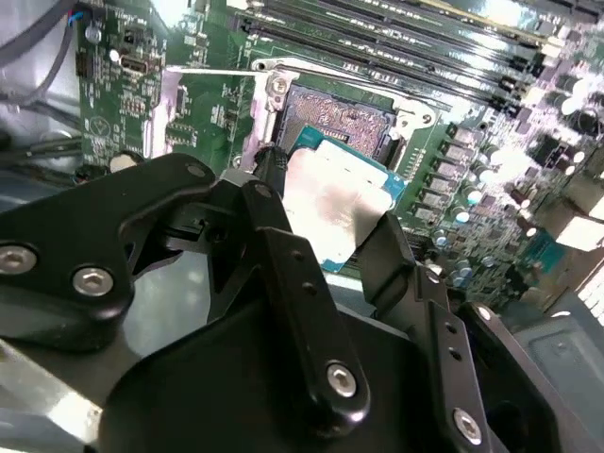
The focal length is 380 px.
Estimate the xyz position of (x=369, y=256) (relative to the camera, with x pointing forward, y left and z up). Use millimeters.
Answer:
(153, -28, -13)

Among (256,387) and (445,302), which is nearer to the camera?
(256,387)

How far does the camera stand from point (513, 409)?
93 millimetres

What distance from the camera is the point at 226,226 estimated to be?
109 mm

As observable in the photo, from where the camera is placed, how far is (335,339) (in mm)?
71

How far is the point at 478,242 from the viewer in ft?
0.811

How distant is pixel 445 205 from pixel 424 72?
83 millimetres

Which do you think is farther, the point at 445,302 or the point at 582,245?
the point at 582,245

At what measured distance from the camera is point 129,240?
0.083 metres

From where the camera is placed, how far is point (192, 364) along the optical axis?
63mm

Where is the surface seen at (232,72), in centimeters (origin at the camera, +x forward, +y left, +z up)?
(19.5, 3.6, 7.9)

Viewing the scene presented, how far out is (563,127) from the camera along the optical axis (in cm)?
20.5

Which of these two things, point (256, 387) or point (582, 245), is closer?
point (256, 387)

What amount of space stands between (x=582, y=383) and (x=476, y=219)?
103mm

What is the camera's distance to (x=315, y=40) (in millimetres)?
186

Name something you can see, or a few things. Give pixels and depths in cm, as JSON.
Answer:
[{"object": "open socket", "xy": [341, 117], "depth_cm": 20.6}, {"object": "chip", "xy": [335, 204], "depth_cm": 15.0}]

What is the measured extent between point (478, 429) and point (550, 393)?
0.037 m

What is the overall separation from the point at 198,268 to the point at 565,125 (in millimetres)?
232
